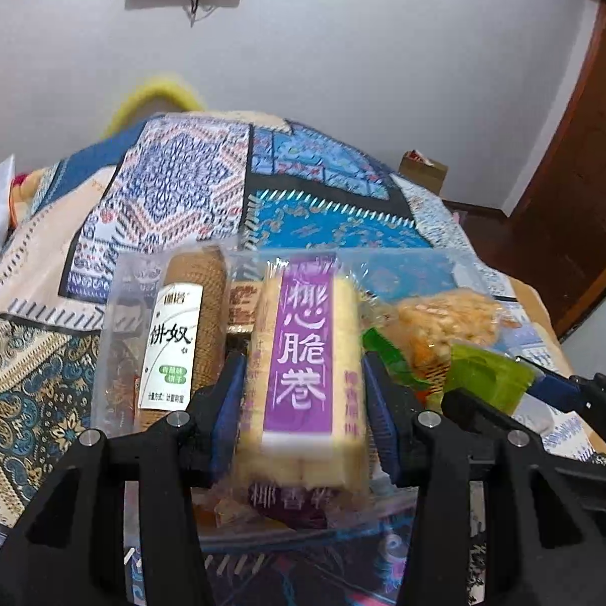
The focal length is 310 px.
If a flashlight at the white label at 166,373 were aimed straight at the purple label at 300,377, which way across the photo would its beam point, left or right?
Right.
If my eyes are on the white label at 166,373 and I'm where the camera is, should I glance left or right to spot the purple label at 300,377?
Right.
